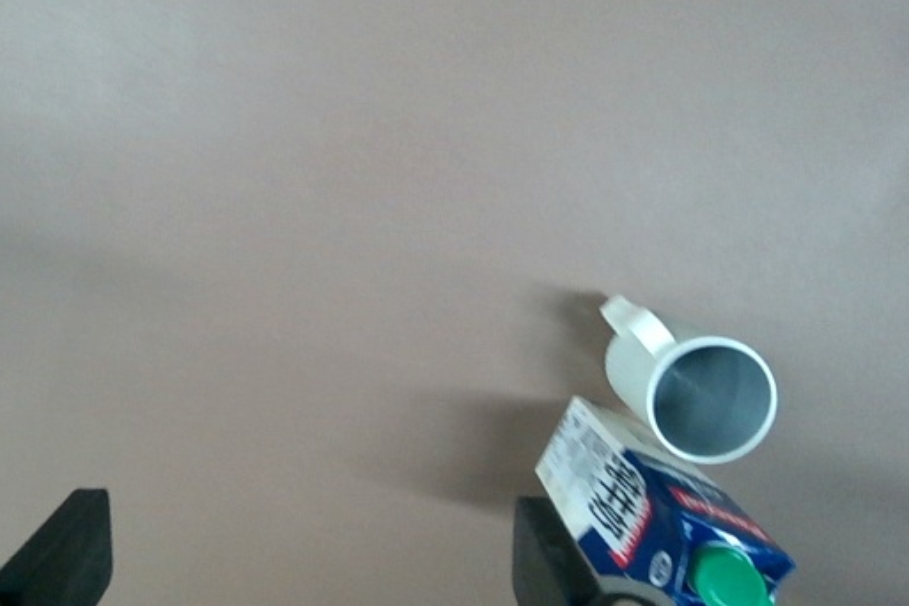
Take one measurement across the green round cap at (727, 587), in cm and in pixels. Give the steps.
Real size ≈ 3.1 cm
Endpoints: (707, 605), (754, 565)
Apparent size = sqrt((754 - 707)^2 + (605 - 565)^2) = 62 px
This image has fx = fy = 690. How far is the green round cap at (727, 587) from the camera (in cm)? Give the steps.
Depth = focal length * real size / apparent size = 690 * 3.1 / 62 = 34.5 cm
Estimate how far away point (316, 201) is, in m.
0.53
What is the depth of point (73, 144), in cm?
53.2
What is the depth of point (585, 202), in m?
0.52
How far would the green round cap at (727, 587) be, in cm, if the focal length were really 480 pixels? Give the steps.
Depth = focal length * real size / apparent size = 480 * 3.1 / 62 = 24.0 cm
